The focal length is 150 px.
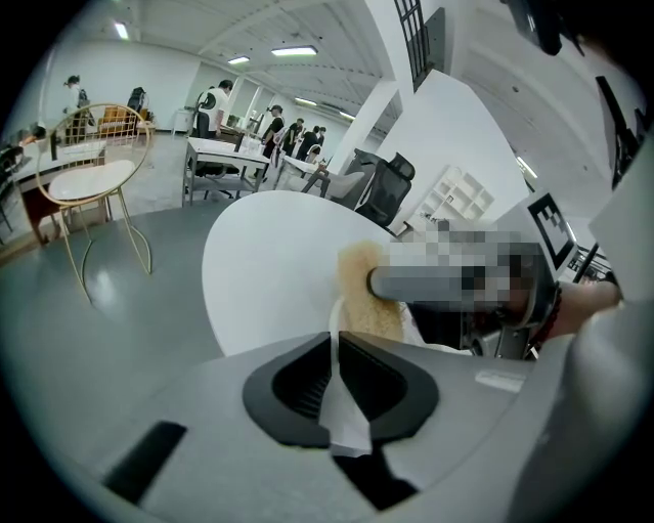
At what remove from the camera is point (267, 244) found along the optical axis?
18.0 centimetres

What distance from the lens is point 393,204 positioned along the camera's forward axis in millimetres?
1459

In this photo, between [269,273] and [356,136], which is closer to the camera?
[269,273]

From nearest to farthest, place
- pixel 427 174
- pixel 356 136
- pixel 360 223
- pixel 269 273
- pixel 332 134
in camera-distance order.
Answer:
pixel 269 273 < pixel 360 223 < pixel 356 136 < pixel 427 174 < pixel 332 134

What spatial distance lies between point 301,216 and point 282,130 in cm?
323.1

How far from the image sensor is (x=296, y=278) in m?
0.165

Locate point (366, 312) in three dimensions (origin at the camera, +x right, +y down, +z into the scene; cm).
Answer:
(3.2, 4.2, 12.0)

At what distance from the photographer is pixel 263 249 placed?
17.0 cm

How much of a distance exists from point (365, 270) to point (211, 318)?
0.125 metres

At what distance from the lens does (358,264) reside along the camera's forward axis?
130mm

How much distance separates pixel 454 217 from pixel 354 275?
3.242 meters

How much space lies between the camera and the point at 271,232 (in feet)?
0.652

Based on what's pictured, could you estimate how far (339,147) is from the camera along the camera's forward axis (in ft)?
6.930

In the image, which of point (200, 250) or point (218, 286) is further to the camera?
point (200, 250)

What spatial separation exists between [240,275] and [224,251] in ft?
0.109

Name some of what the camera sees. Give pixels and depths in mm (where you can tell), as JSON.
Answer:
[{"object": "sponge", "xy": [364, 291], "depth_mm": 124}, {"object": "gold wire chair", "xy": [96, 178]}]

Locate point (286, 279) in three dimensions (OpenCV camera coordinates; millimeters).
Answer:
(-43, 19, 158)

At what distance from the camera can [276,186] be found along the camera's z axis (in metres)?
2.057
